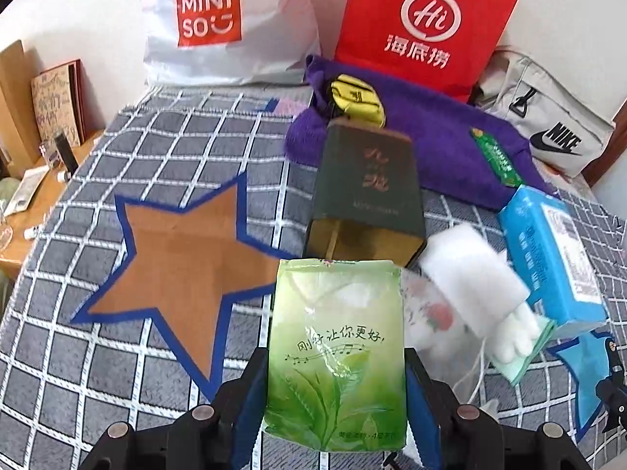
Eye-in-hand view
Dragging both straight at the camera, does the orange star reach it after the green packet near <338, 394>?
Yes.

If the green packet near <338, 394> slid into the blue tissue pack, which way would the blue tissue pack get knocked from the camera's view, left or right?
Right.

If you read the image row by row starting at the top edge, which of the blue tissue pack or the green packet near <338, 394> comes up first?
The blue tissue pack.

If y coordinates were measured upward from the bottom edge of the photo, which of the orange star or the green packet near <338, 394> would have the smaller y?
The green packet.

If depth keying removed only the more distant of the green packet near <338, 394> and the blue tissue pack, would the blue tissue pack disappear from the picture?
Yes.

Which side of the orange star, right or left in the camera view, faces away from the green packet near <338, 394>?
Left.

